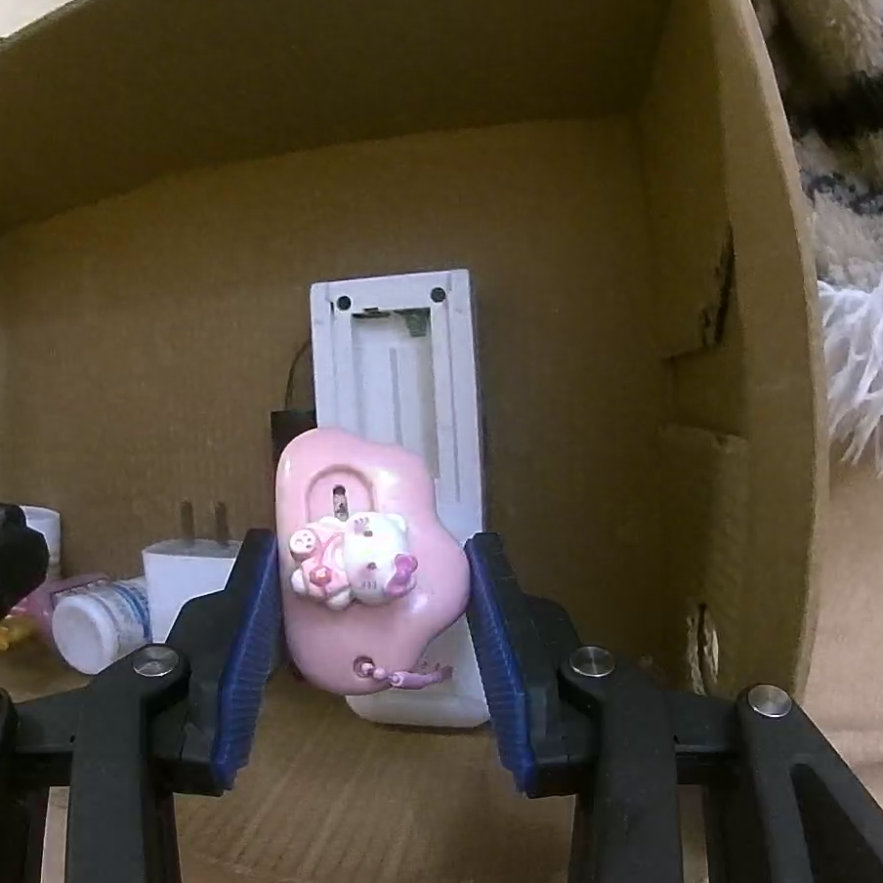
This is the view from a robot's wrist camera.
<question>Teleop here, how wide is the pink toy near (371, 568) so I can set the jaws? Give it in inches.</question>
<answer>1.3 in.</answer>
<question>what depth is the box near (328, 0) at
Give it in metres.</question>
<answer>0.108 m.</answer>
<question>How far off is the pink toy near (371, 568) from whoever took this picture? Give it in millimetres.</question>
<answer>99 mm.</answer>
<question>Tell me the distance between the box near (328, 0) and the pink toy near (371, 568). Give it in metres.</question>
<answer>0.115 m.</answer>
